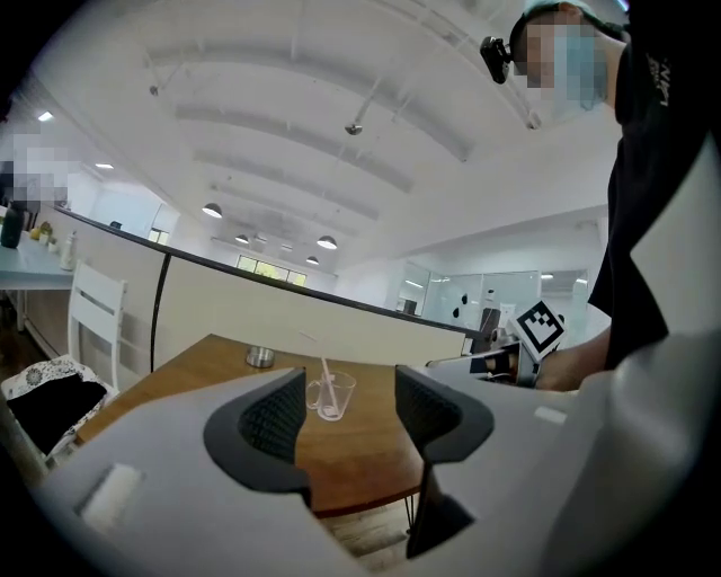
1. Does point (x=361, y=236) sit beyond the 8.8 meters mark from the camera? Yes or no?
No.
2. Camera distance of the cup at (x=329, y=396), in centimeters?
In camera coordinates, the cup at (x=329, y=396) has a depth of 34.1 centimeters.
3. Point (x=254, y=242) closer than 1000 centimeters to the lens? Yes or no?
Yes.
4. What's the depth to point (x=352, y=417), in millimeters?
Point (x=352, y=417) is at a depth of 357 millimeters.
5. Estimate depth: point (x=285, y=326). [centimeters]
The distance from the camera to point (x=285, y=326) is 67.3 centimeters.
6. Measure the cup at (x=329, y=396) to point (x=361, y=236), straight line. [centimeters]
From the cup at (x=329, y=396) to point (x=361, y=236) it is 556.4 centimeters.
